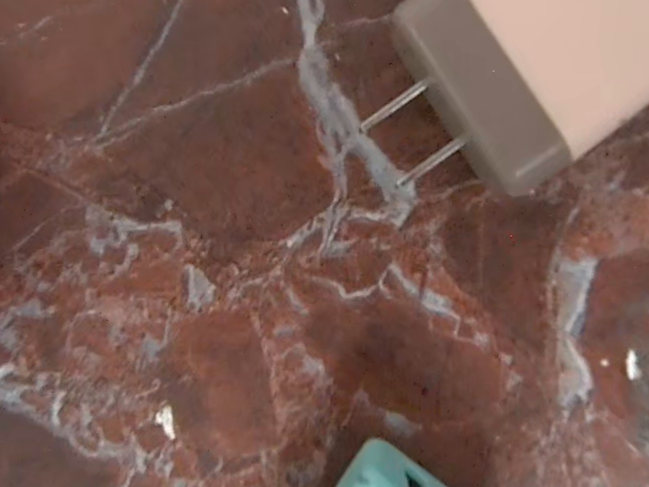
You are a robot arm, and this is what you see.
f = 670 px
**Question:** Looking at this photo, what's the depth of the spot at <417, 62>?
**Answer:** Somewhere near 0.126 m.

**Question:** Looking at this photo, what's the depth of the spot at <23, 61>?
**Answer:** Somewhere near 0.158 m.

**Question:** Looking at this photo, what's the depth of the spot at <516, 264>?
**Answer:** Somewhere near 0.150 m.

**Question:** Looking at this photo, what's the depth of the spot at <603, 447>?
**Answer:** Somewhere near 0.151 m.

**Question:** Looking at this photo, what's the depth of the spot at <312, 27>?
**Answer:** Somewhere near 0.151 m.

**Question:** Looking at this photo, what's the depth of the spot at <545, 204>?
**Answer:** Somewhere near 0.149 m.

